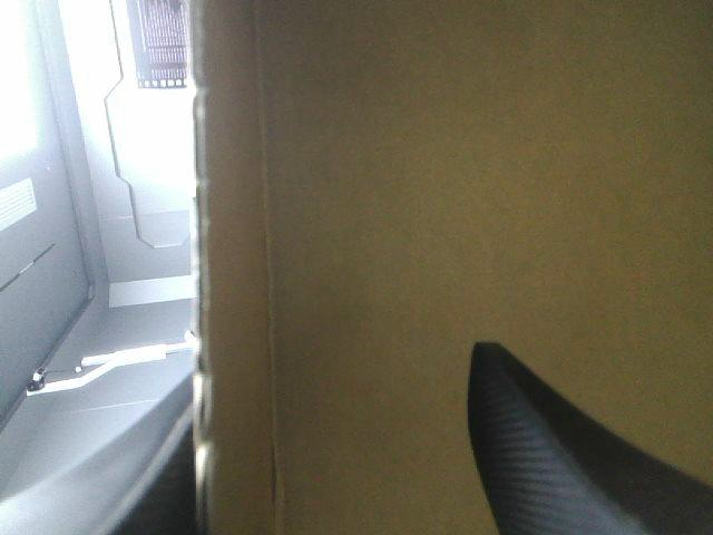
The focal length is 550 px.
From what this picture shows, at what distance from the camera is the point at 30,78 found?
155.75 inches

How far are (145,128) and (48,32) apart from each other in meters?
1.102

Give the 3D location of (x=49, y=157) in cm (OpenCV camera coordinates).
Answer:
(-234.2, -63.9, 431.1)

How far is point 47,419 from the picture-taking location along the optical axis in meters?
3.756

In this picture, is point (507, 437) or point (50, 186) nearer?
point (507, 437)

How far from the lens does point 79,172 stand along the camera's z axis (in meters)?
4.913

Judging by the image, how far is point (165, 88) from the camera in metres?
5.211

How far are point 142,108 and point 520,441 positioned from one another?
5.594 metres

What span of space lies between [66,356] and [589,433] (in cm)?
512.2

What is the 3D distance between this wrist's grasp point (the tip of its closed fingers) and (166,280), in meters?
5.820

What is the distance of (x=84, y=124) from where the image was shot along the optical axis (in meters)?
5.048

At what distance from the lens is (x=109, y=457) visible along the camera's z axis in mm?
76

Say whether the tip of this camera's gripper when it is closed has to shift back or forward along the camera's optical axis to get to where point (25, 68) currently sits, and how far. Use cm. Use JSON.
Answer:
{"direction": "forward", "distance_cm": 374.3}

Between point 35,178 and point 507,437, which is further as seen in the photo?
point 35,178

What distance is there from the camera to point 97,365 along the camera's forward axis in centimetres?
216.1

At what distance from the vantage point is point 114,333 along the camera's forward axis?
4.958 m

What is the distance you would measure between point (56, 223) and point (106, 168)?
0.884 metres

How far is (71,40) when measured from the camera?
4841 millimetres

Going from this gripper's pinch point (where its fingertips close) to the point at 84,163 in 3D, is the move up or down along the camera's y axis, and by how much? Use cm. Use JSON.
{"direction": "up", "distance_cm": 71.5}

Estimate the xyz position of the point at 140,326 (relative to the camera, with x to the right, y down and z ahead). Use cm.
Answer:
(-193.2, 78.8, 507.3)

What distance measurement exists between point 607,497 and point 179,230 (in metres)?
5.721

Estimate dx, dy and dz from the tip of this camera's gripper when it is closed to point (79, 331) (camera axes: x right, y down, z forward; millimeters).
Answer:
(-2380, 770, 4737)

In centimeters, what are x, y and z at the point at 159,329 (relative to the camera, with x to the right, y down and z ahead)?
(-174.6, 81.4, 503.3)

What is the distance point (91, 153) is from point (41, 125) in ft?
3.140

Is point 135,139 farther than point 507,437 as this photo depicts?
Yes
